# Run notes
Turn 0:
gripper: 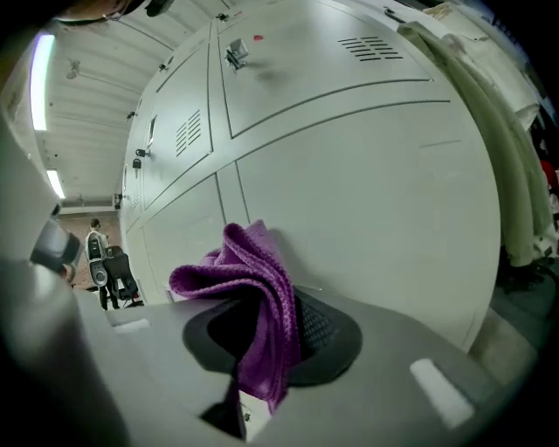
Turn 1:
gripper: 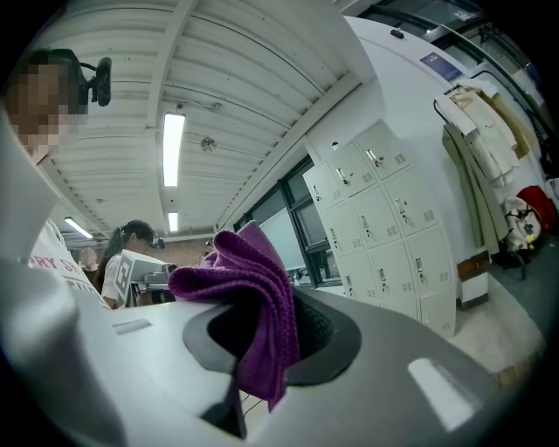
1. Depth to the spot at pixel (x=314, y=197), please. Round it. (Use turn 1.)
51 inches.
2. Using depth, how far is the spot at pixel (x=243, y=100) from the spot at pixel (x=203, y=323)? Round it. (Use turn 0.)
8 inches.
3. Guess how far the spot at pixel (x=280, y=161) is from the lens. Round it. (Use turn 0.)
5 inches.
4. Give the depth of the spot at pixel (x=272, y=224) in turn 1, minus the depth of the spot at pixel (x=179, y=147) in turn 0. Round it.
112 inches.
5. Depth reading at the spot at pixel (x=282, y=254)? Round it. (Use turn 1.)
111 inches.
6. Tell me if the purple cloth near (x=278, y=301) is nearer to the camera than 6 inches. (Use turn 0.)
Yes.
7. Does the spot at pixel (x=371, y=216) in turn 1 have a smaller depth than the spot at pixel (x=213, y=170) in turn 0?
No.
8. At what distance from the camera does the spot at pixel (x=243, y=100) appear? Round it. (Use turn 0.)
5 inches.
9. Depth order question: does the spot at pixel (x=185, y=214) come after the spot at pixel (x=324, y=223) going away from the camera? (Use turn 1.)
Yes.
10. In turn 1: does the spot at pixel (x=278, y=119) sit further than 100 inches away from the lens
No.
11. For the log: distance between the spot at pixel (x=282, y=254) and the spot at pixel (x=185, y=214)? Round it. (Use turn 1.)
113 inches.
